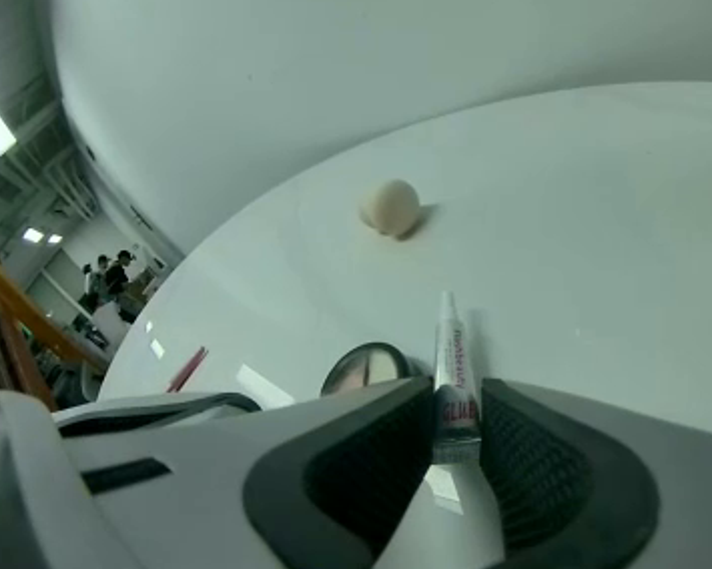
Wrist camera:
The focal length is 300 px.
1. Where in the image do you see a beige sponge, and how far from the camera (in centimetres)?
(x=392, y=207), 21.1 cm
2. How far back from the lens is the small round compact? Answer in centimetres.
14.6
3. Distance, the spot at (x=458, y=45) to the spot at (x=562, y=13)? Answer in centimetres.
13.2
